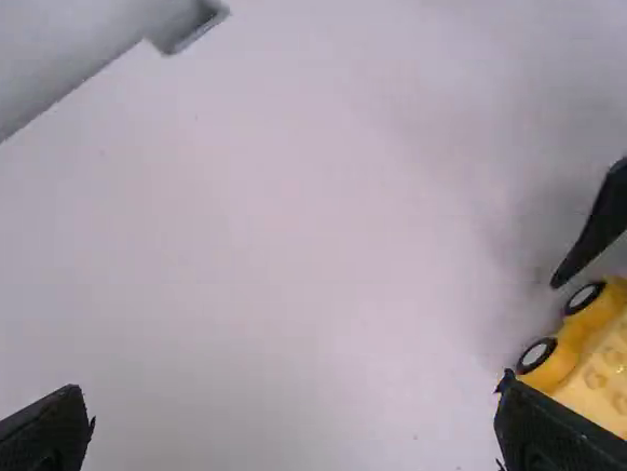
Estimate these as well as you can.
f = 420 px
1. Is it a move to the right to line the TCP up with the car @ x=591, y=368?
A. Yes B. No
A.
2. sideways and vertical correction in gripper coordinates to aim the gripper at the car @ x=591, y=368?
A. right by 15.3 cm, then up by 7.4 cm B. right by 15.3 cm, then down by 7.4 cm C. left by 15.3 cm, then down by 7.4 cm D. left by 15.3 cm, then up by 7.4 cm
B.
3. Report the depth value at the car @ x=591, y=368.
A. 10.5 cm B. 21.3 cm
B.
